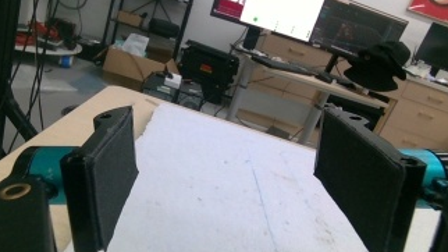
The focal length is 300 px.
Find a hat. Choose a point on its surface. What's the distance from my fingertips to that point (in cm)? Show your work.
Where the fingertips would meet: pixel (223, 134), depth: about 11.4 cm
Hat: pixel (376, 67), depth: about 164.7 cm
Forward = object depth - fingertip depth = 164.7 - 11.4 = 153.3 cm
Right of the fingertips: about 96.9 cm
Down from the fingertips: about -26.4 cm
Total distance = sqrt(forward^2 + right^2 + down^2) = sqrt(153.3^2 + 96.9^2 + (-26.4)^2) = 183.3 cm
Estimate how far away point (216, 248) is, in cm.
20.9
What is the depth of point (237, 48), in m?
1.77
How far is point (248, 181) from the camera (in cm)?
31.5
